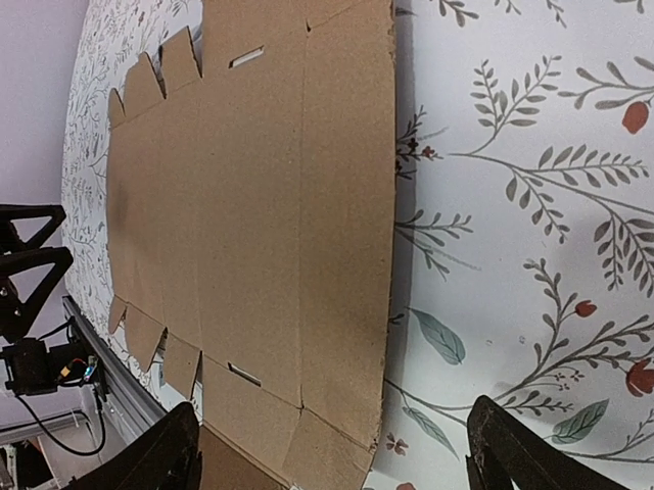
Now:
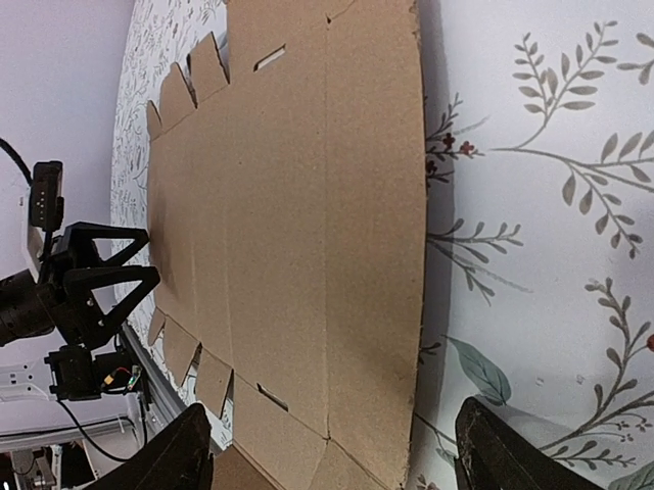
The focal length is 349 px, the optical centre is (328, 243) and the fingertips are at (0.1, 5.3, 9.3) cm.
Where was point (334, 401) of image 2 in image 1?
[307, 372]
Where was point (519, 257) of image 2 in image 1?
[470, 242]
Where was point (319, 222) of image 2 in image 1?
[293, 210]
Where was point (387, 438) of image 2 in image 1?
[361, 398]
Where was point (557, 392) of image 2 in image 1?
[503, 351]
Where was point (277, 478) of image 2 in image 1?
[251, 452]
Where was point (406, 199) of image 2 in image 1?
[377, 193]
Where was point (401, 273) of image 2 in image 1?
[371, 254]
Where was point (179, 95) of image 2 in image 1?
[146, 84]
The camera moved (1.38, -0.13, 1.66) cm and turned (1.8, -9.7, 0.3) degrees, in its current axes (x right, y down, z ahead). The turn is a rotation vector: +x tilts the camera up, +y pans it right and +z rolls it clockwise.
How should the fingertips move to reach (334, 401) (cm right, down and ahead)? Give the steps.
Same point in image 1: (307, 372)
Lens distortion: small
With the camera's turn undone = (307, 372) rotated by (-1.8, 9.7, -0.3) degrees = (367, 385)
Disparity in x = 367 − 334 = 33 px
Pixels from centre = 367 − 328 = 39 px
Depth = (focal length × move right − pixels from centre × move ahead) / disparity = (349 × 1.38 − 39 × 1.66) / 33 = (481.62 − 64.74) / 33 = 416.88 / 33 = 12.6 cm
Right of the camera ≈ 0.2 cm
Down from the camera ≈ 6.2 cm
From the fingertips = (right, down, depth) − fingertips = (0.2, 6.2, 12.6) − (0.1, 5.3, 9.3) = (0.1, 0.9, 3.3) cm
Between the fingers? no
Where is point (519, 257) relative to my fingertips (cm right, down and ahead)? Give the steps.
Same point in image 1: (470, 242)
Lens distortion: too large to triangulate
Depth ≈ 8.2 cm
Right of the camera ≈ 5.0 cm
Down from the camera ≈ 0.4 cm
From the fingertips = (right, down, depth) − fingertips = (5.0, 0.4, 8.2) − (0.1, 5.3, 9.3) = (4.9, -4.9, -1.1) cm
Between the fingers? no
